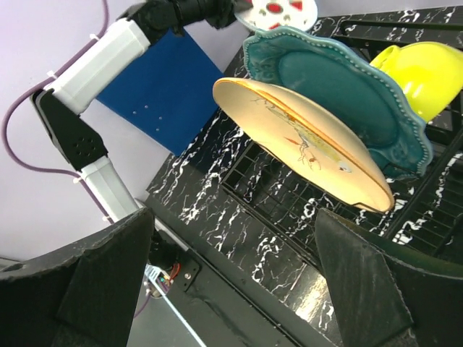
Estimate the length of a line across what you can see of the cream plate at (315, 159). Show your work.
True span ≈ 15.9 cm
Opposite edges: (227, 78), (393, 203)
Span in the image = √((393 - 227)² + (203 - 78)²) = 208 px
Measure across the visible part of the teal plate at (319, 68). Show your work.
True span ≈ 16.8 cm
Opposite edges: (257, 31), (431, 158)
Span in the image = √((431 - 257)² + (158 - 31)²) = 215 px
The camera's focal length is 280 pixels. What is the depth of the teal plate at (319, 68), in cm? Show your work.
Distance = focal length · true span / span in the image = 280 · 16.8 / 215 = 21.9 cm
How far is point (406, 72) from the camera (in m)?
0.261
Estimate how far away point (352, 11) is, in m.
0.737
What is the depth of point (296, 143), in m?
0.318
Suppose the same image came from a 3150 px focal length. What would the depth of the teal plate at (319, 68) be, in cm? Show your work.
Distance = focal length · true span / span in the image = 3150 · 16.8 / 215 = 246.1 cm
